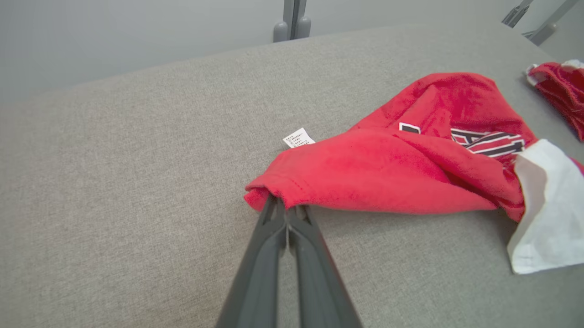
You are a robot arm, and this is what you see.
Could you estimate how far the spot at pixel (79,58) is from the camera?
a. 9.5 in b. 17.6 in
b

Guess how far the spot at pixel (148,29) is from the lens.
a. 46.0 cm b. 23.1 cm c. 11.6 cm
a

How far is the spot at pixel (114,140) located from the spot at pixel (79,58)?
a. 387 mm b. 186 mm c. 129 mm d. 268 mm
a

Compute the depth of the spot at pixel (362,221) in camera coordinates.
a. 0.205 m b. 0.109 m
a

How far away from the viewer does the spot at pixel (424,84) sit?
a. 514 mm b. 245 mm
b

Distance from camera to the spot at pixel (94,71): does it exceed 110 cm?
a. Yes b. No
b

